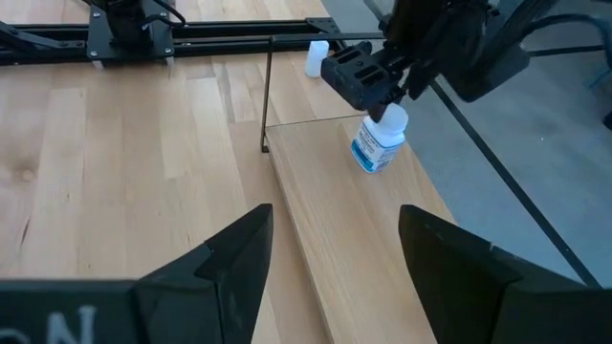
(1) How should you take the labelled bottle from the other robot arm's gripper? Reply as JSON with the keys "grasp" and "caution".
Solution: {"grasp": "Close your fingers gently around the sides of the bottle's body, below the cap", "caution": "Avoid hitting the other gripper, and don't pull until it has let go"}
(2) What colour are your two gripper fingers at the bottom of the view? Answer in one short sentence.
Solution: Your gripper fingers are black.
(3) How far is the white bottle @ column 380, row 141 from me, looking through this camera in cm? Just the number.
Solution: 36.0
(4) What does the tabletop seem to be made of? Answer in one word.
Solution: Wood
